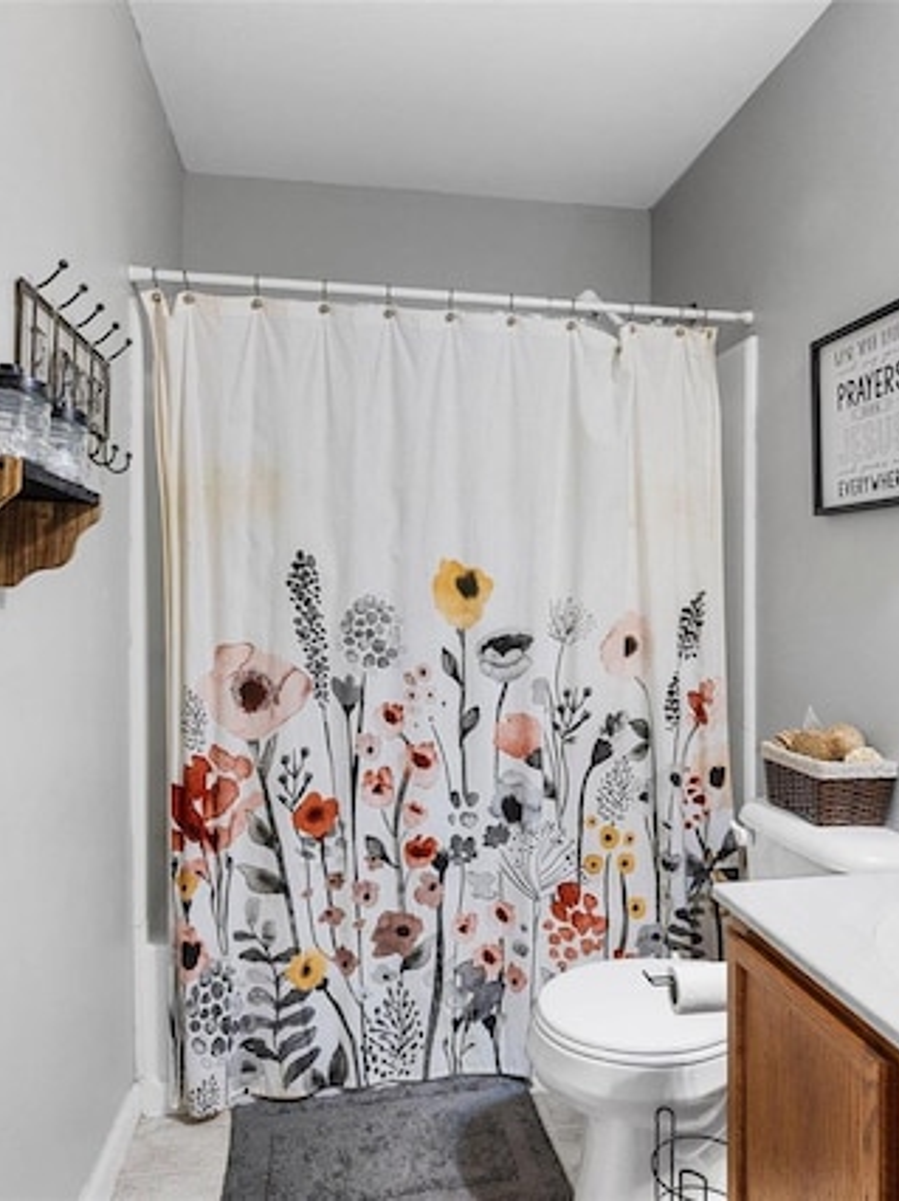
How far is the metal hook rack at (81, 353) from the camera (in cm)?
156.1
